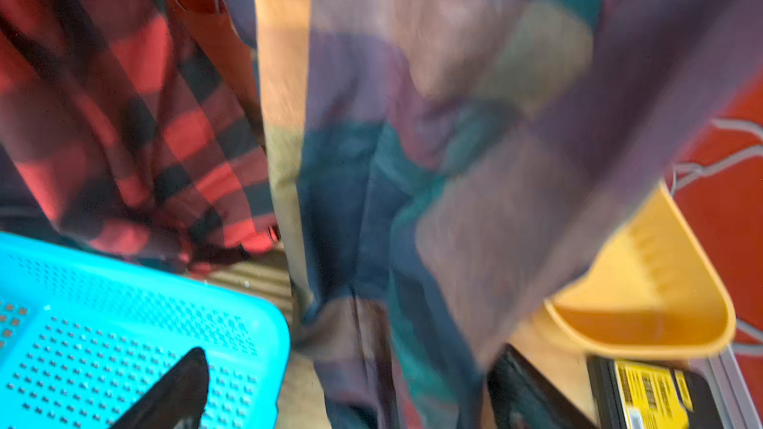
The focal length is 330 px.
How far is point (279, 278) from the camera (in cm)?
38.4
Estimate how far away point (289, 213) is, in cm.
23.2
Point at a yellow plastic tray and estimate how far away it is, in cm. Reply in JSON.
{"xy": [648, 306], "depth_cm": 34.6}
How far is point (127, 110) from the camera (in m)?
0.232
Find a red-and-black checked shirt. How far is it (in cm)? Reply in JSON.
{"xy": [29, 0], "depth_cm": 15.8}
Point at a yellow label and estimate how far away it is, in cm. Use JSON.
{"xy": [655, 413], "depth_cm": 28.3}
